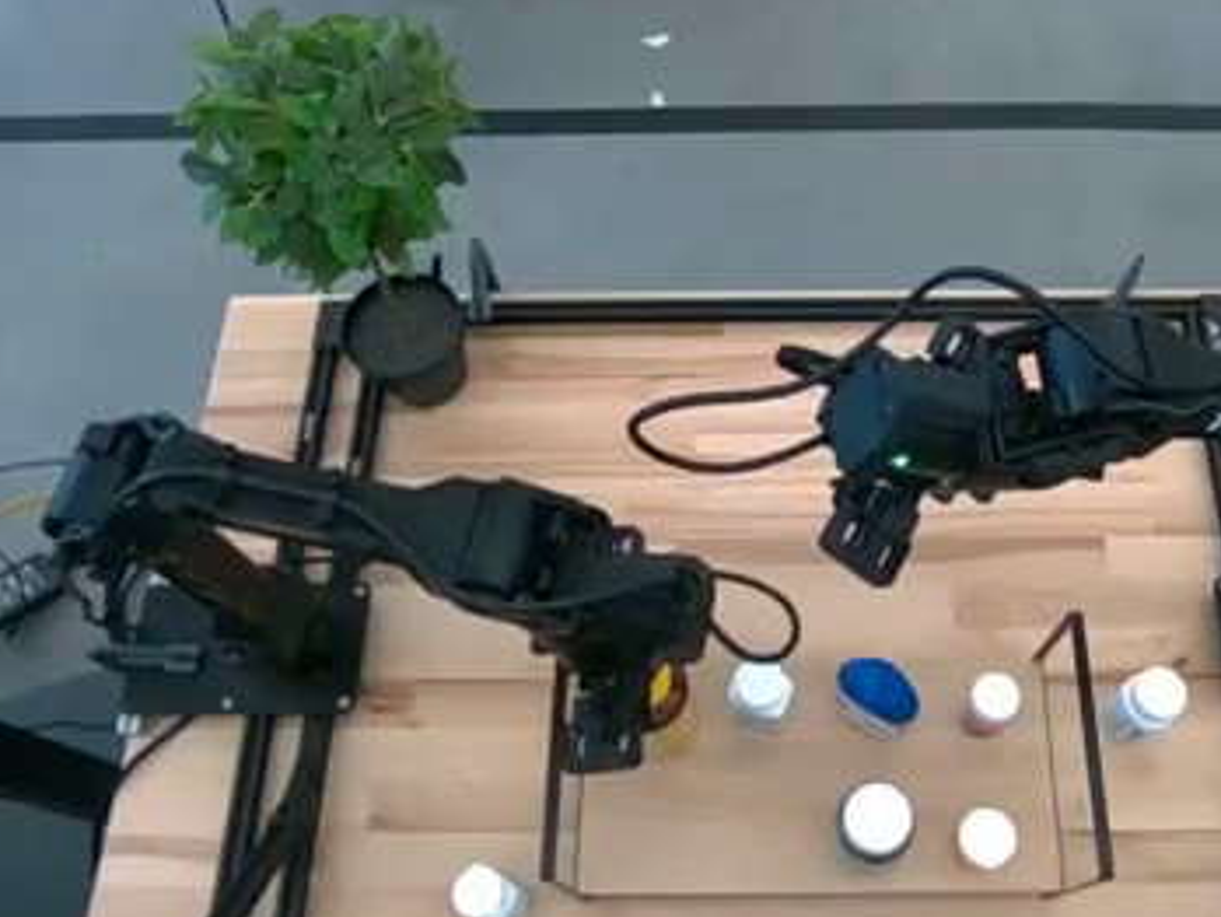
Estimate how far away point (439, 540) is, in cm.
63.3
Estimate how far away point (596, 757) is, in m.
0.747
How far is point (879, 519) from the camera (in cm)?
69.4
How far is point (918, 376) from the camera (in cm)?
56.7
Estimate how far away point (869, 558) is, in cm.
69.0
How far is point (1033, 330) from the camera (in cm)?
59.4
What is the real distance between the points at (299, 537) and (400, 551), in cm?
6.5
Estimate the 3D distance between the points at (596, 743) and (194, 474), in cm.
30.2
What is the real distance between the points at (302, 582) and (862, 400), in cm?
54.3
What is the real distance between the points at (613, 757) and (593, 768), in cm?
1.8
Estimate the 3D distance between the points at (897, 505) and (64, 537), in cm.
50.2
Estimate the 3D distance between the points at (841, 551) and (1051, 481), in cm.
13.7
